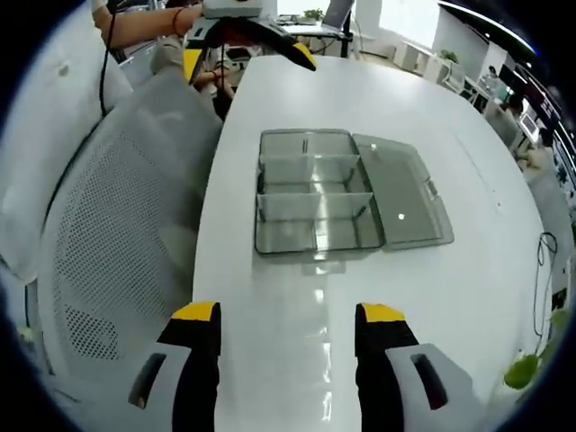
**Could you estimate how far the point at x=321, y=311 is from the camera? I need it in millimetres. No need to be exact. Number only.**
170

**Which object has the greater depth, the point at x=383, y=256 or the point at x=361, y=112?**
point at x=361, y=112

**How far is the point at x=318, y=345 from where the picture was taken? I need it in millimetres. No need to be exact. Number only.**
155

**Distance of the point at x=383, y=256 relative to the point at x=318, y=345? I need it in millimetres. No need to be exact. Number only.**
119

